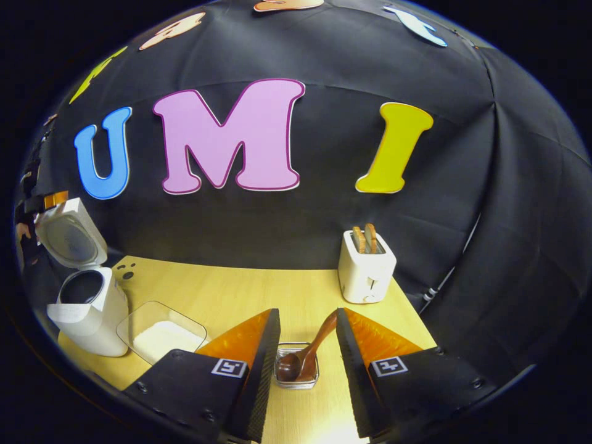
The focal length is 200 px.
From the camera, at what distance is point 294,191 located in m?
0.475

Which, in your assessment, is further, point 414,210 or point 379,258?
point 414,210

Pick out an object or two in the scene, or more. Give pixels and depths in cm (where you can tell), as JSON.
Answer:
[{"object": "white rice cooker", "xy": [91, 314]}, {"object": "white toaster", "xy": [365, 271], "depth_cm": 42.6}, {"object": "wooden table", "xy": [239, 296], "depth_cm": 50.5}, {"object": "brown wooden spoon", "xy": [304, 354], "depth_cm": 24.6}, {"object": "small clear chopstick holder", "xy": [296, 383]}]

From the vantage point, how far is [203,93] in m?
0.303

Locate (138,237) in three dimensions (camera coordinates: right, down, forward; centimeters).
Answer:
(-54.4, 5.3, 51.9)

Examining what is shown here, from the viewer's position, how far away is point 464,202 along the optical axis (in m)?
0.470

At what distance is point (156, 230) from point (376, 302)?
2.292ft

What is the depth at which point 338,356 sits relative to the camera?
12.28 inches

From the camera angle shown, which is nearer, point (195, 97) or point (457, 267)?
point (195, 97)

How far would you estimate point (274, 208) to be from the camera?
500 millimetres

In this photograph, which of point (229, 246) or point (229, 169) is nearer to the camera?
point (229, 169)

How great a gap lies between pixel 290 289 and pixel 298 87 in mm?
584

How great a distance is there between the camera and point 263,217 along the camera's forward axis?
51.4 cm

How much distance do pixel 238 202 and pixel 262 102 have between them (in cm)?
27.4

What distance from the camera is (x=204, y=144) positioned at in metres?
0.373

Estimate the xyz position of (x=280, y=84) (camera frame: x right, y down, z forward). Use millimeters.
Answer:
(-35, -322, 312)

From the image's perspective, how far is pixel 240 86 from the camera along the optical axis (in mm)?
307

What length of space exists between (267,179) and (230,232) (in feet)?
0.691
